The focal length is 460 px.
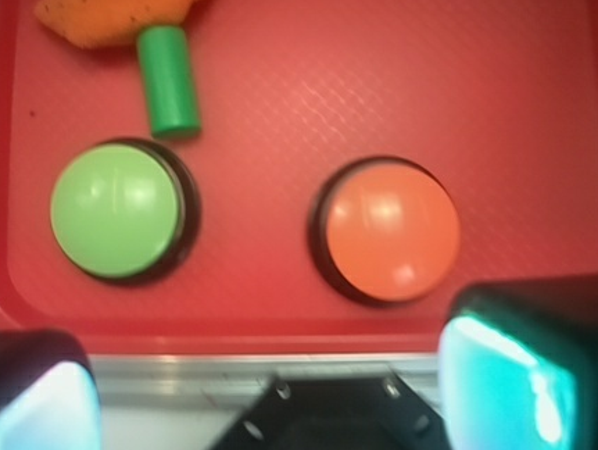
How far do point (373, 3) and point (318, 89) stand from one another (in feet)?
0.22

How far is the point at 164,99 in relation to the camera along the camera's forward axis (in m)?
0.24

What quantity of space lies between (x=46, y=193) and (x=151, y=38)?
114 millimetres

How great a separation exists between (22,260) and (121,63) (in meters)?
0.14

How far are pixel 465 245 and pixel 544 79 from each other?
118 millimetres

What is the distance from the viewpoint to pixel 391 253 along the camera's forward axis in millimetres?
246

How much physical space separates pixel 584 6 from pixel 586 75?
4.8 centimetres

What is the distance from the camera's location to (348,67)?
0.28 metres

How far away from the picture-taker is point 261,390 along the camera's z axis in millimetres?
267

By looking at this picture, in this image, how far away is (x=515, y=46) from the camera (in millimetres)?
284

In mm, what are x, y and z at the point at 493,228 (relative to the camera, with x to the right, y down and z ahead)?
(117, 2, 280)

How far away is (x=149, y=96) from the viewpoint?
24.6cm

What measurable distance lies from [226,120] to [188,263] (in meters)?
0.09

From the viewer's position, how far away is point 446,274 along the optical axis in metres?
0.28

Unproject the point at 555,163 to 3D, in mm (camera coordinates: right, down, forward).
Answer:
(159, -38, 284)

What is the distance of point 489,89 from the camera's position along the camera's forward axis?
0.28 meters

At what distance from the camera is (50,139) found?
0.876 ft

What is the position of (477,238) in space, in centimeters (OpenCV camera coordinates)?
(10.8, 0.8, 28.0)
